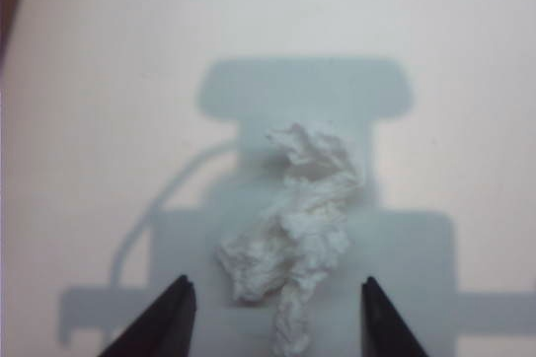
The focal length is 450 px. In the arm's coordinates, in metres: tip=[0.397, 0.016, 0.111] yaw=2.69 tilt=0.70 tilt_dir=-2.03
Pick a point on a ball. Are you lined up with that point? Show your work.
Ball: at (297, 224)
Where the gripper would land if it went straight down: (298, 246)
Error right in the picture ≈ -0.001 m
Error up in the picture ≈ 0.009 m
Picture right, in the arm's axes = (cos(yaw), sin(yaw)) = (cos(2.69), sin(2.69)) = (-0.900, 0.436)
Picture up, in the arm's axes = (-sin(yaw), cos(yaw)) = (-0.436, -0.900)
Move = error right · picture right + error up · picture up = -0.001 · (-0.900, 0.436) + 0.009 · (-0.436, -0.900) = (-0.003, -0.009) m
Goal = tip + move = (0.397, 0.016) + (-0.003, -0.009) = (0.394, 0.007) m
Length of the move = √((-0.003)² + (-0.009)²) = 0.009 m
Lined up (within 0.02 m)? 0.009 < 0.02, so yes
